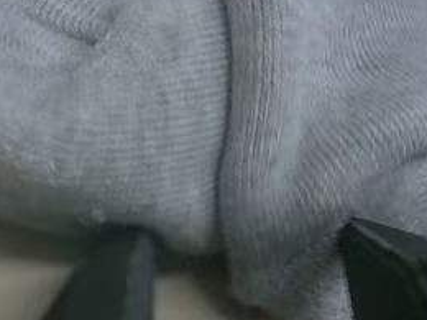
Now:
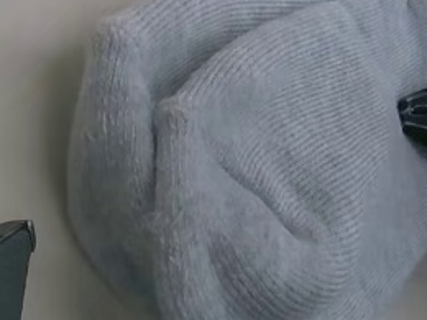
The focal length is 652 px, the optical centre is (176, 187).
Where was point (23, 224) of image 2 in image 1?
moved
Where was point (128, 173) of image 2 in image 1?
moved
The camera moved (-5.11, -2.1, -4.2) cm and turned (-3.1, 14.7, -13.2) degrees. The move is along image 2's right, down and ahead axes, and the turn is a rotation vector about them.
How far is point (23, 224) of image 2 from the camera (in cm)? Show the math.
In image 1: it moved, so can't triangulate
Estimated depth: about 9.5 cm
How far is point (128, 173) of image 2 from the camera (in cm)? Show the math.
In image 1: it moved, so can't triangulate
Estimated depth: about 9.4 cm
